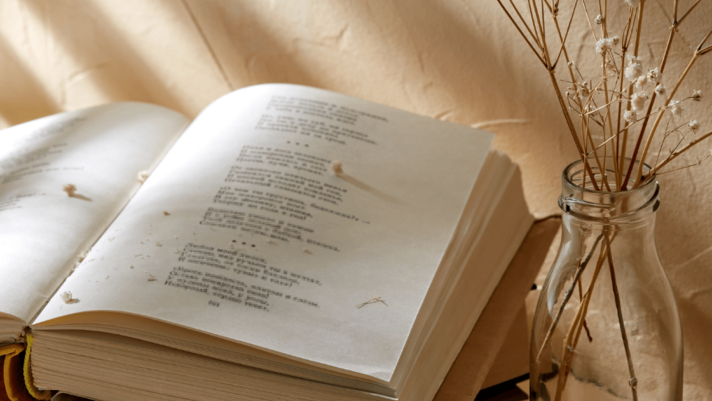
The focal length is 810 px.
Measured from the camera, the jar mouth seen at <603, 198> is 30.9 centimeters away.
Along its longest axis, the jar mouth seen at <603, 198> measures 3.8 centimeters.
